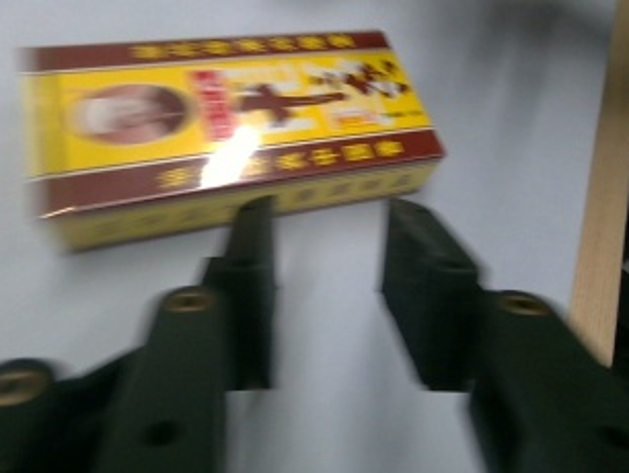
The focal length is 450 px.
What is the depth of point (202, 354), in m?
0.065
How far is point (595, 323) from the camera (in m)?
0.158
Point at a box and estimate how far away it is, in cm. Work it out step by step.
Location: (183, 128)
Endpoints: (32, 149), (430, 127)
Size in the image = √((430 - 32)² + (149 - 127)²) = 399 px
True size ≈ 11.9 cm
Distance = focal length × true size / size in the image = 450 × 11.9 / 399 = 13.4 cm
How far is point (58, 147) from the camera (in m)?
0.118
